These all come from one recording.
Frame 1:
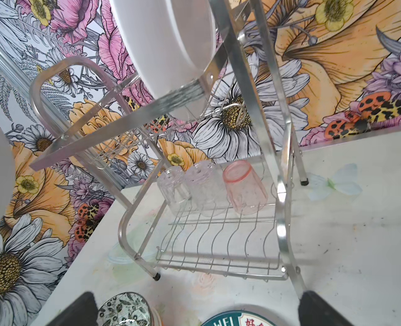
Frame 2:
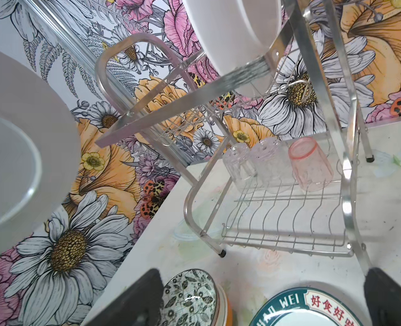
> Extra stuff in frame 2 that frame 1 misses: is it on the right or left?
Left.
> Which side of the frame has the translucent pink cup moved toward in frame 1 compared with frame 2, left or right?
Left.
